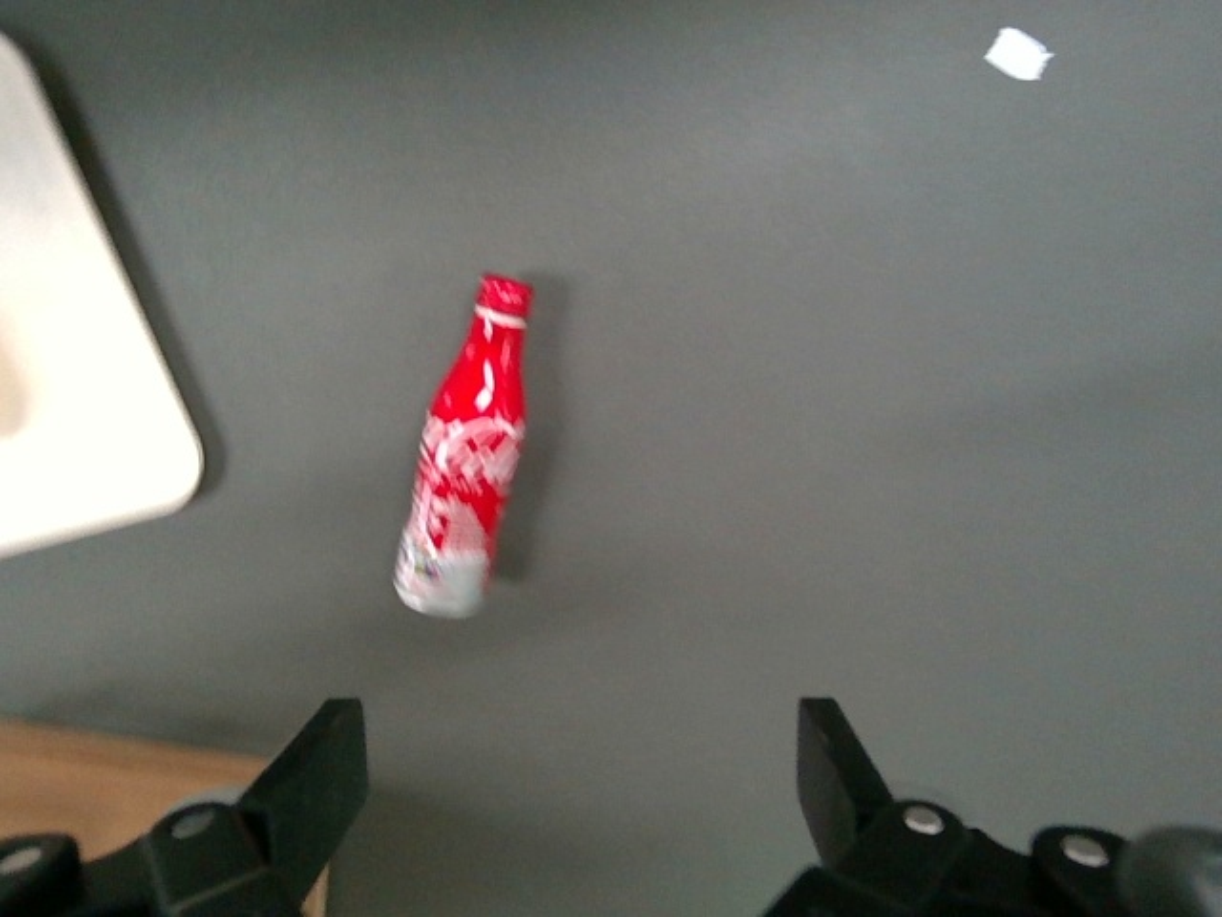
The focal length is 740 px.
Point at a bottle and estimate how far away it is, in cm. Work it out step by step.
Pixel: (478, 415)
Edge pixels: (429, 614), (510, 280)
Span in the image = sqrt((510 - 429)**2 + (614 - 280)**2) = 344 px
Physical span ~ 18.8 cm
Distance = focal length * physical span / span in the image = 740 * 18.8 / 344 = 40.4 cm
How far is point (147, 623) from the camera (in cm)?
46.5
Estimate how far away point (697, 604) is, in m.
0.46
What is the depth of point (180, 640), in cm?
46.9
